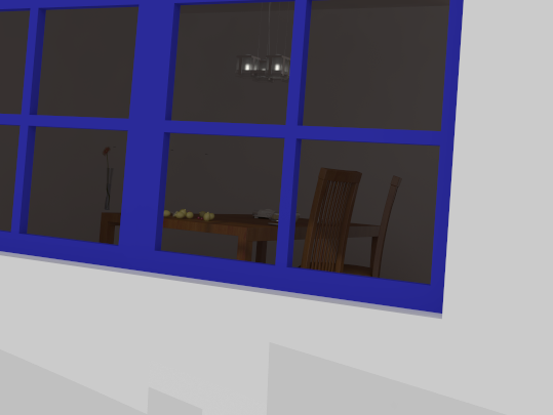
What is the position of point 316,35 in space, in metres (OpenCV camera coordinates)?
(0.35, -1.49, 7.81)

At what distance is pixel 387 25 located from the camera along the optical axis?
7.50 meters

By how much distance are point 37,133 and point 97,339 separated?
4984mm

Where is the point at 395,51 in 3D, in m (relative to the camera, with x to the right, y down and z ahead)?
(0.98, -1.29, 7.47)

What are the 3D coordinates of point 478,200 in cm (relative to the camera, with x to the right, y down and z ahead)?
(41, -2, 186)

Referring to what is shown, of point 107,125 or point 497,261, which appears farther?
point 107,125

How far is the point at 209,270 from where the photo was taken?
226 cm

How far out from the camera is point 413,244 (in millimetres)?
7381

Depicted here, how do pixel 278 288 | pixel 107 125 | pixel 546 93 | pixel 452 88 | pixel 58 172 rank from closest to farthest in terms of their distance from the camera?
1. pixel 546 93
2. pixel 452 88
3. pixel 278 288
4. pixel 107 125
5. pixel 58 172

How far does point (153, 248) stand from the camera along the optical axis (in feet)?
7.69

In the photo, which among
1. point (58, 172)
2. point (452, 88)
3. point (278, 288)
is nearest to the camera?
point (452, 88)

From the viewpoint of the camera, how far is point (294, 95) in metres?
2.16

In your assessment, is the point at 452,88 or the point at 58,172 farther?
the point at 58,172

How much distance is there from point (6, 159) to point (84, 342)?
4.73 metres

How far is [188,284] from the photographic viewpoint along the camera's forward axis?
7.20ft

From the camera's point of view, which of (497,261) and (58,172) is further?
(58,172)

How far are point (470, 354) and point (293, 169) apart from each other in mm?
595

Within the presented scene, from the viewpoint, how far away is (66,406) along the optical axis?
236 cm

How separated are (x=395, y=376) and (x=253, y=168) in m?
6.20

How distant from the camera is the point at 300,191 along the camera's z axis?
787 centimetres

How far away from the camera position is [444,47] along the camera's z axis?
23.9 ft

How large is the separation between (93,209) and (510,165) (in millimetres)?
6201

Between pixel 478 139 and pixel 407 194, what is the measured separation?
558cm
